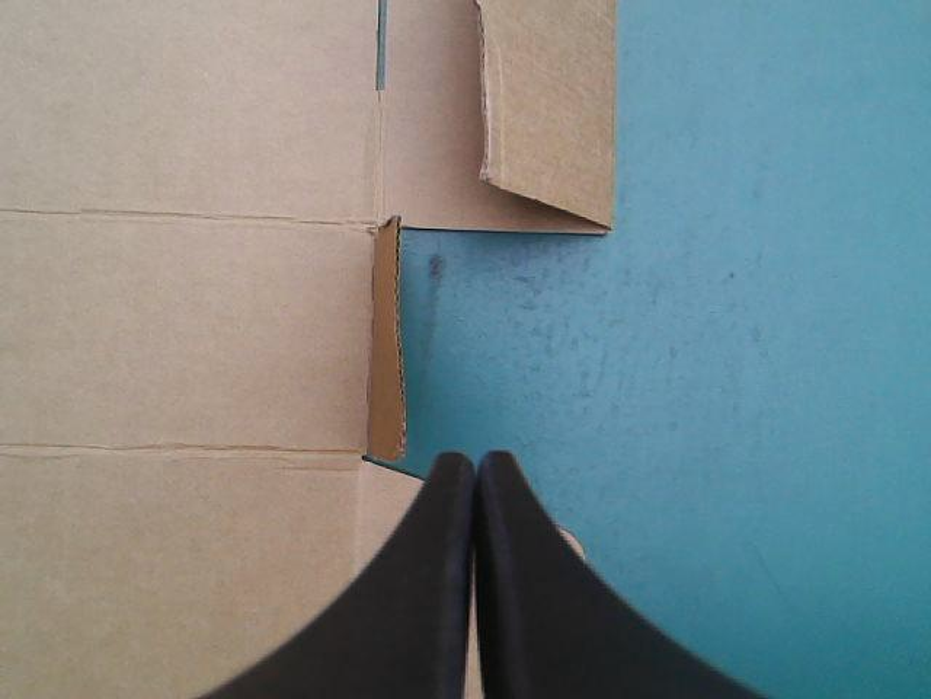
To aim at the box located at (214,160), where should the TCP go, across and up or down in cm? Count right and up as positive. [-11.1, 2.5]
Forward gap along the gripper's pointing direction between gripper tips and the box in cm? 21.6
